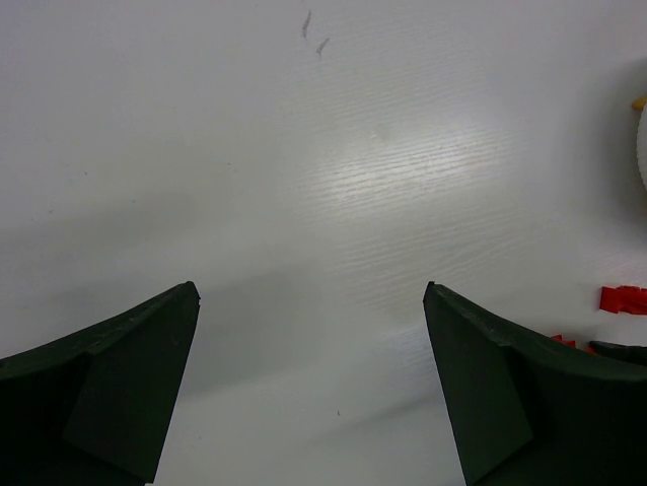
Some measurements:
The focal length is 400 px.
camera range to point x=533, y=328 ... 31.2cm
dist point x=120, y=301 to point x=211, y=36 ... 18.3cm
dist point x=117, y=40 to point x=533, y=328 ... 36.0cm
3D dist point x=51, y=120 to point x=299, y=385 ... 23.7cm
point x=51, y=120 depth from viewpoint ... 24.5cm
